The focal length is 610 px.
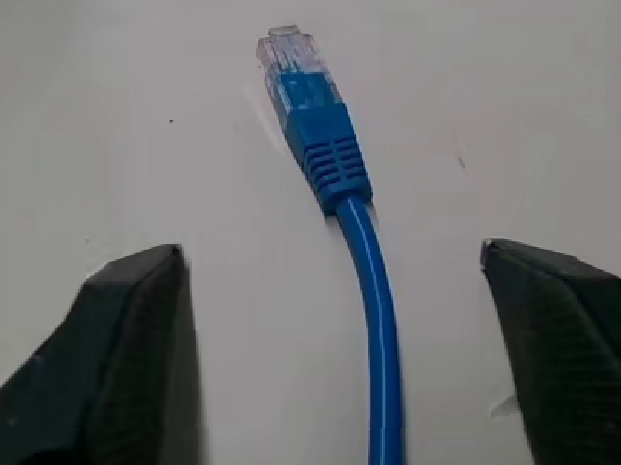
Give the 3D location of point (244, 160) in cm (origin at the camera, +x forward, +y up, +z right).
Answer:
(11.8, 1.4, -1.3)

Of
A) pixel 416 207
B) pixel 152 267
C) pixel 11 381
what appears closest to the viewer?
pixel 11 381

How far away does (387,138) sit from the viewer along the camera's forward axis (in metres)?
0.121

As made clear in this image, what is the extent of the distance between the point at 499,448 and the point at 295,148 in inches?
2.46

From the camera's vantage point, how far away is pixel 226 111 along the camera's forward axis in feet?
0.410

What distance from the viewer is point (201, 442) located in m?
0.088

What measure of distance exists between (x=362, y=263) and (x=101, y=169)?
5.5 cm

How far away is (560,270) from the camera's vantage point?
3.15 inches

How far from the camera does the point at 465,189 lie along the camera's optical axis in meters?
0.115

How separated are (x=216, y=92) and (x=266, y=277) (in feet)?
0.151

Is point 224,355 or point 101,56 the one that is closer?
point 224,355

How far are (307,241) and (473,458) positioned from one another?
1.71 inches

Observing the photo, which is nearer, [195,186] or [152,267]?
[152,267]

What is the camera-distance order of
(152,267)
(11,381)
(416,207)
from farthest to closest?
(416,207), (152,267), (11,381)

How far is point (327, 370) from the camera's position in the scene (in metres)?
0.094

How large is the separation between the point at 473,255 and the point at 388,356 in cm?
2.7

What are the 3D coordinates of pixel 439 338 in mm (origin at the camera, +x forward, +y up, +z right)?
(98, -17, 20)

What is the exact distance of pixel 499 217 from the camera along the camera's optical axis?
0.365 feet

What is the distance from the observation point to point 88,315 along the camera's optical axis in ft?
0.230

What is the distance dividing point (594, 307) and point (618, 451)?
1.6cm

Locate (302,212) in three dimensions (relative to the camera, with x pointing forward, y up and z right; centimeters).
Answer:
(11.2, 0.4, -0.2)

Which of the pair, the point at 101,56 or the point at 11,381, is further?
the point at 101,56

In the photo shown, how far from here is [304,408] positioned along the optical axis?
9.1 cm
